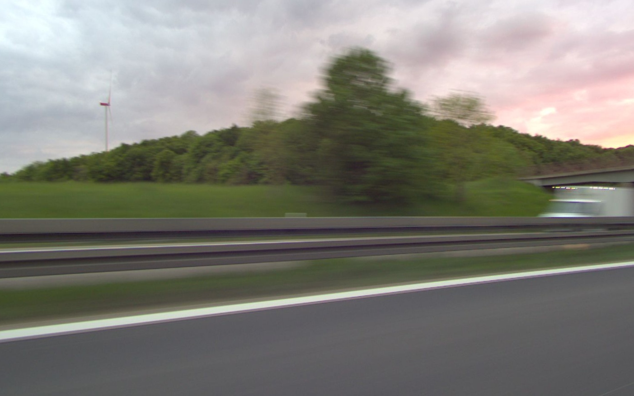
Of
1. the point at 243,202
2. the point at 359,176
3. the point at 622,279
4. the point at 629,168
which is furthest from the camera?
the point at 629,168

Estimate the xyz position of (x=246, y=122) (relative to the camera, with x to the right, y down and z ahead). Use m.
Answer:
(-4.75, -4.87, 29.75)

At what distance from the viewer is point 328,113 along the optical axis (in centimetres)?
3279

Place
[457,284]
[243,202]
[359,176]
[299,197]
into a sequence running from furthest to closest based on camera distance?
[359,176] > [299,197] > [243,202] > [457,284]

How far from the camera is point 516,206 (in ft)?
140

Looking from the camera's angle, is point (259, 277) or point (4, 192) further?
point (4, 192)

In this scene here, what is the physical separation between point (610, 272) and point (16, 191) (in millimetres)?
24782

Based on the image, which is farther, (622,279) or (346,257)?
(622,279)

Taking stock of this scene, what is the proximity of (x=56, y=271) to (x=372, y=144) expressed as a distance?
1220 inches

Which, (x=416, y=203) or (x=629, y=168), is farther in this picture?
(x=629, y=168)

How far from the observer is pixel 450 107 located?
36.9 meters

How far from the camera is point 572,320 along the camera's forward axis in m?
6.02

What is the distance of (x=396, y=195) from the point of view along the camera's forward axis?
104 feet

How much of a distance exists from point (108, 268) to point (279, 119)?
25.7 meters

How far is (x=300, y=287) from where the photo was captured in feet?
25.4

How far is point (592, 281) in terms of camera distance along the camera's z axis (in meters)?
9.12

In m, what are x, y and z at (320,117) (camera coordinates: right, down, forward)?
(0.19, -5.73, 32.88)

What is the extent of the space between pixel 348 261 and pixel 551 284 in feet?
12.9

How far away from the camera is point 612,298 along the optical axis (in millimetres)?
7532

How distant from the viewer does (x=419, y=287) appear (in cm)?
779

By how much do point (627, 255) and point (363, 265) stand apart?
8637mm

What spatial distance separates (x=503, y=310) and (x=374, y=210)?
25769 mm

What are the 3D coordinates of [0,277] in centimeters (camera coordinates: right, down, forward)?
(-386, 93, 517)
